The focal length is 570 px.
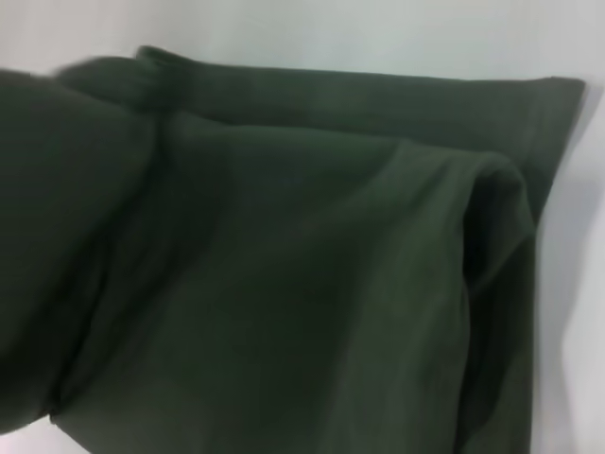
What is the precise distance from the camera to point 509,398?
0.22 metres

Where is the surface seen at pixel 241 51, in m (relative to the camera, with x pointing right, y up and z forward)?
(-0.042, 0.111, 0.359)

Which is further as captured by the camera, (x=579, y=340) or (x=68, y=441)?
(x=68, y=441)

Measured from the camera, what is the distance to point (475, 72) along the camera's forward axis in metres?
0.27

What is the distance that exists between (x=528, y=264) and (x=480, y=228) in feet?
0.08

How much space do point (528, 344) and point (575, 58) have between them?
0.12m

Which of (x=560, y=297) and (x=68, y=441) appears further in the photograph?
(x=68, y=441)

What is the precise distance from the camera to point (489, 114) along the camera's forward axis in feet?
0.85

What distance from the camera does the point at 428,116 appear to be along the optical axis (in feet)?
0.90

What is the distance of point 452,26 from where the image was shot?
0.28 metres

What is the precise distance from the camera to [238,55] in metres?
0.36

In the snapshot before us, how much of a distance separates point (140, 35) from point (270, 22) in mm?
126

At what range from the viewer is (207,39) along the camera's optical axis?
381 millimetres

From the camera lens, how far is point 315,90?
0.32 meters

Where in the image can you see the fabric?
(285, 283)

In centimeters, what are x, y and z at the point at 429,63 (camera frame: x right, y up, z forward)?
(5.9, 8.1, 28.1)

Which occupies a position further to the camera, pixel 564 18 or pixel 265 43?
pixel 265 43

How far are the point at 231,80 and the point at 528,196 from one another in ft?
0.64
